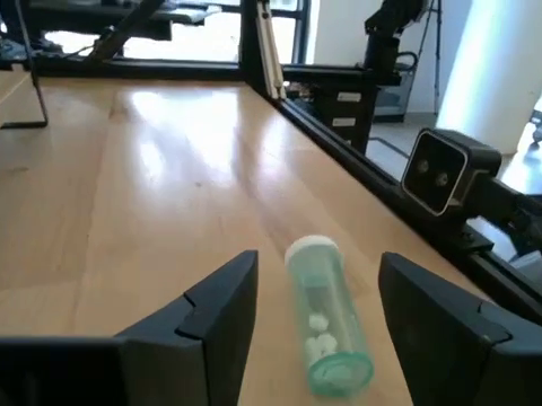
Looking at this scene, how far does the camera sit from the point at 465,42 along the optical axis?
3065 millimetres

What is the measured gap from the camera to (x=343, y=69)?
0.654 m

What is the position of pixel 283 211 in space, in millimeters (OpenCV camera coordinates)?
(9, 6, 237)

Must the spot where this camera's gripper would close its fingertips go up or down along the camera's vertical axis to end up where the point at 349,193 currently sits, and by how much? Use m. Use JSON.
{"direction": "up", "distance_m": 0.027}

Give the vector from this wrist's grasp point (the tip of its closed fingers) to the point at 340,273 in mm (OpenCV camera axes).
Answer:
(15, 11, 49)

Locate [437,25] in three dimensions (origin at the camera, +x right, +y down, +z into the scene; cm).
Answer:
(164.5, -175.7, 352.7)

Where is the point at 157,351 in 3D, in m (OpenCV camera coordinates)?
(-0.013, 0.017, 0.042)

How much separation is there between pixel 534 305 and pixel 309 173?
17.4 cm

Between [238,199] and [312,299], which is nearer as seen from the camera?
[312,299]

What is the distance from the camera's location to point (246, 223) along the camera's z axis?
0.219 metres

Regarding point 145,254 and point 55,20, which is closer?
point 145,254

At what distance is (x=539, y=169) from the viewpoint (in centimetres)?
278.3

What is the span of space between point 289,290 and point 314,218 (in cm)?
7.0

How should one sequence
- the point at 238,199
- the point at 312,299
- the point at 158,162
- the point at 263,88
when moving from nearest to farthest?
the point at 312,299 < the point at 238,199 < the point at 158,162 < the point at 263,88

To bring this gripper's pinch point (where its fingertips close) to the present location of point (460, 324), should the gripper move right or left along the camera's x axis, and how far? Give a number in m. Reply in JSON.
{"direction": "right", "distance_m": 0.019}

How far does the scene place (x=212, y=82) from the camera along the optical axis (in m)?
0.561

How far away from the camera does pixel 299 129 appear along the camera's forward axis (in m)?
0.416

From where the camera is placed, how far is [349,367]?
0.124 m

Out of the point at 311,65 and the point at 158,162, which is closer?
the point at 158,162

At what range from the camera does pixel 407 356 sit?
8.8 centimetres

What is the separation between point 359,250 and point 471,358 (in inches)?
5.61

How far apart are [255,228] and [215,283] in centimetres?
13.7

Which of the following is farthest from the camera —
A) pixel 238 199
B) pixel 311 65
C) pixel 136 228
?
pixel 311 65

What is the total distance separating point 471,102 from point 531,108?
18.97 inches

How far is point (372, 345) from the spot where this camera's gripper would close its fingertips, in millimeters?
59

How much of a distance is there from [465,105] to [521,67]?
0.485 m

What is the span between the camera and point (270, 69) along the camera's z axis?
51.2 cm
